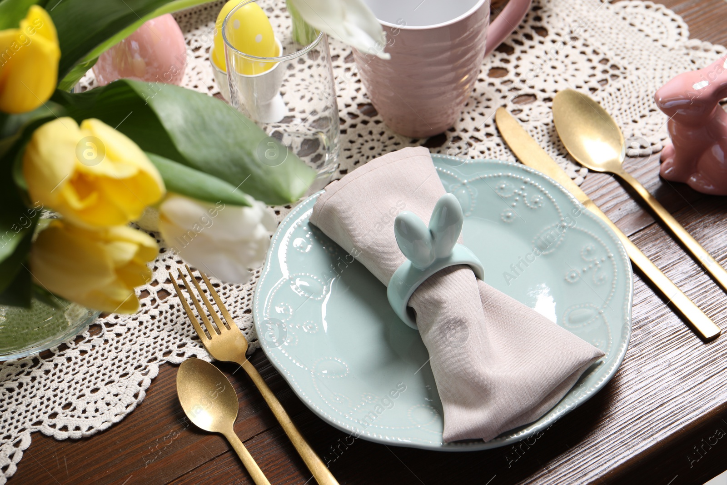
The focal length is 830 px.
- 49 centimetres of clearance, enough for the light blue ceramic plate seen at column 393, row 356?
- yes
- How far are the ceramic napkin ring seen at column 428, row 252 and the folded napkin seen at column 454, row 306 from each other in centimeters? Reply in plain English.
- That's roughly 3.2 centimetres.
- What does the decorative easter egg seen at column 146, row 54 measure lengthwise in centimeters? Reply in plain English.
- I'd guess 6.1 centimetres.
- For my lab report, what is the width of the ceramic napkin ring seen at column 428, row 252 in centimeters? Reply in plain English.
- I'd estimate 5.2 centimetres.
